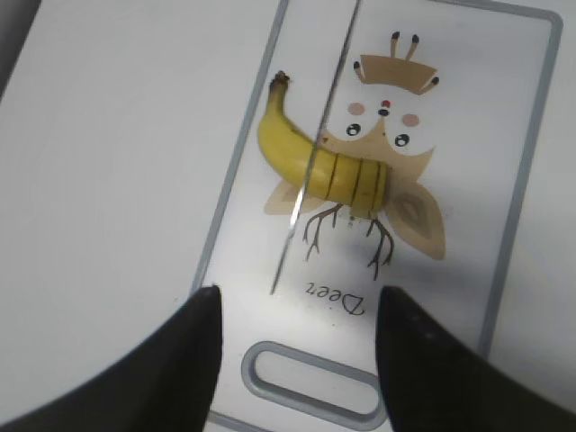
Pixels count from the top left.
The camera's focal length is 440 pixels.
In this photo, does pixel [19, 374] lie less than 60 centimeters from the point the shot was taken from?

Yes

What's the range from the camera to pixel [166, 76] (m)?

0.383 meters

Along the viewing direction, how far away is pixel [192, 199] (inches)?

14.2 inches

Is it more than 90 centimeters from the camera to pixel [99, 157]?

No

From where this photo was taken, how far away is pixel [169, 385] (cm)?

7.7 centimeters

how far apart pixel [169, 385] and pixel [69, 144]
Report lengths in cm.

36.3 centimeters

